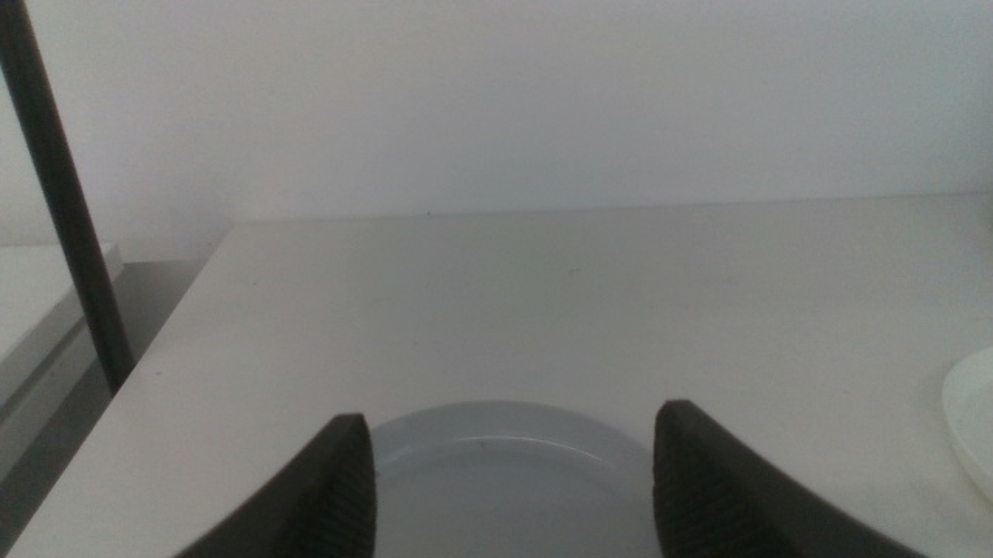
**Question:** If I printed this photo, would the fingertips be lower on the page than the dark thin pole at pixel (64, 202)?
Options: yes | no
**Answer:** yes

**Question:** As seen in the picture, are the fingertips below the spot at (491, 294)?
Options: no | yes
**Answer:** yes

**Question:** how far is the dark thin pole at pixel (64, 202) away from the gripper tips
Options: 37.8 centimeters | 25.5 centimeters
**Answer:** 37.8 centimeters

